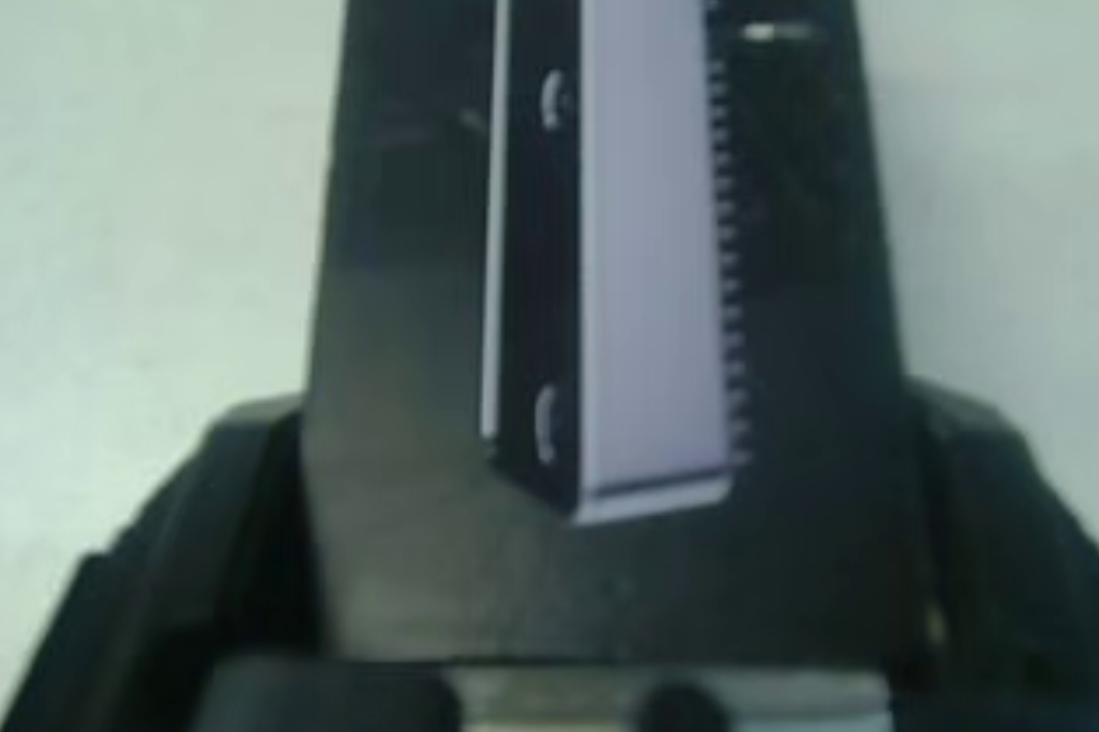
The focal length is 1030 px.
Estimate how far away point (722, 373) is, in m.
0.092
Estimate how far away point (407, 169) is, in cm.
10.0
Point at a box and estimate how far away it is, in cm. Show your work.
Pixel: (610, 408)
Opposite edges: (331, 208), (877, 202)
Size in the image = sqrt((877 - 331)**2 + (208 - 202)**2) = 546 px
Physical size ~ 5.2 cm
Distance from the camera = focal length * physical size / size in the image = 1030 * 5.2 / 546 = 9.8 cm
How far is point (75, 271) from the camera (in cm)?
15.4
